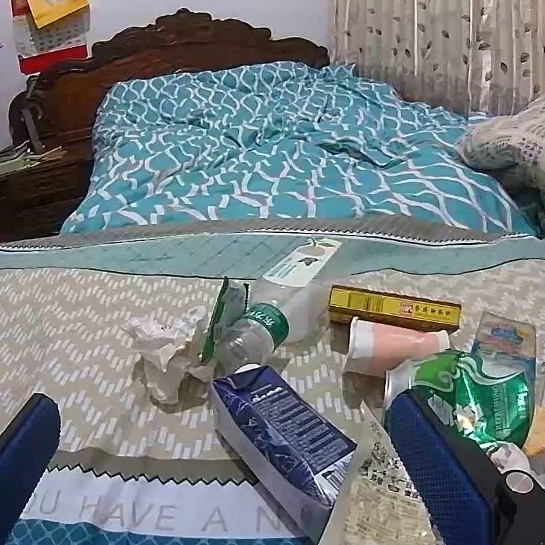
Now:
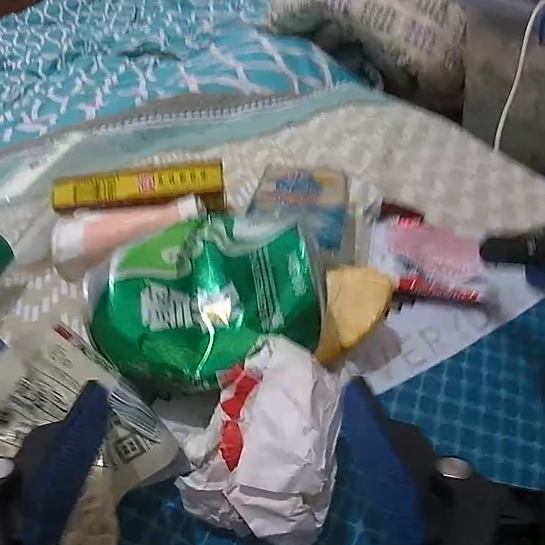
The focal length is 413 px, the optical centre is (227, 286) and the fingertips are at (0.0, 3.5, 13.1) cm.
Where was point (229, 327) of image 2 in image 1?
[476, 431]
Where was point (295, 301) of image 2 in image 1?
[519, 423]
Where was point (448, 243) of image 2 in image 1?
out of view
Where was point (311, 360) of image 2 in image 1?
[527, 460]
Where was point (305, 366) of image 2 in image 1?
[525, 463]
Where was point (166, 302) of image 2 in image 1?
[440, 407]
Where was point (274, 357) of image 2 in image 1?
[511, 455]
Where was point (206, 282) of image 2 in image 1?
[464, 399]
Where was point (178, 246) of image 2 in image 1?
[447, 370]
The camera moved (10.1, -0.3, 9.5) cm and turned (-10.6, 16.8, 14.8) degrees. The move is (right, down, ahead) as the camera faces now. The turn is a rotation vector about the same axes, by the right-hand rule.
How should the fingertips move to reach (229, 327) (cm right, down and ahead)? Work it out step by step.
In image 1: (476, 431)
Lens distortion: too large to triangulate
Depth by eye ≈ 17.0 cm
Right of the camera = (x - centre x) · depth / focal length = (229 - 227) · 17.0 / 413 = 0.1 cm
Down from the camera = (y - centre y) · depth / focal length = (327 - 286) · 17.0 / 413 = 1.7 cm
Offset = (right, down, depth) - fingertips = (0.1, 1.7, 17.0) - (0.0, 3.5, 13.1) = (0.1, -1.8, 3.9) cm
Between the fingers? no
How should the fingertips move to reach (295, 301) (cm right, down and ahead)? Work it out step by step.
In image 1: (519, 423)
Lens distortion: too large to triangulate
Depth by eye ≈ 16.6 cm
Right of the camera = (x - centre x) · depth / focal length = (295 - 227) · 16.6 / 413 = 2.7 cm
Down from the camera = (y - centre y) · depth / focal length = (301 - 286) · 16.6 / 413 = 0.6 cm
Offset = (right, down, depth) - fingertips = (2.7, 0.6, 16.6) - (0.0, 3.5, 13.1) = (2.7, -2.9, 3.5) cm
Between the fingers? no
